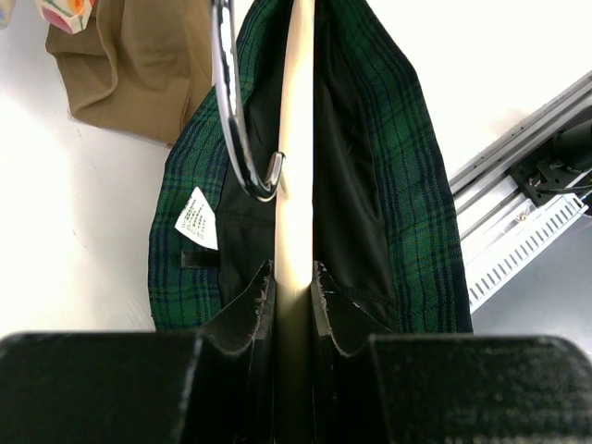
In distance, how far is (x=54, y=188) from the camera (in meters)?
0.388

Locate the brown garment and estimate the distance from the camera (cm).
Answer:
[139,65], 38.7 cm

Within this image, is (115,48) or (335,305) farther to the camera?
(115,48)

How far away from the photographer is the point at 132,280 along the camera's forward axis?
388mm

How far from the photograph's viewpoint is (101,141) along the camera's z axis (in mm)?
405

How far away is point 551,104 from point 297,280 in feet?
1.979

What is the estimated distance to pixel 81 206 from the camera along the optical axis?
39.1 cm

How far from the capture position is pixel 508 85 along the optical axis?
532 millimetres

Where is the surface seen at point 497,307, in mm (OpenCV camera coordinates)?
(260, 112, 464)

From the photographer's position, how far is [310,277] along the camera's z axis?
120mm

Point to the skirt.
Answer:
[407, 203]

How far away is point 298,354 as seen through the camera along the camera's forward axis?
0.359ft

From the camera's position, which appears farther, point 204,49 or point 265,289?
point 204,49

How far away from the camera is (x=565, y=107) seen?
1.777ft

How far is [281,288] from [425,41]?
0.525 meters

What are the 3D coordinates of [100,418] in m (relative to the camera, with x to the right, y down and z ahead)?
(-0.016, 0.016, 0.030)

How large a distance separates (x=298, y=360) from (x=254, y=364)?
51mm

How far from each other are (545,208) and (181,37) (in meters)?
0.518

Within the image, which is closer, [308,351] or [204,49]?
[308,351]
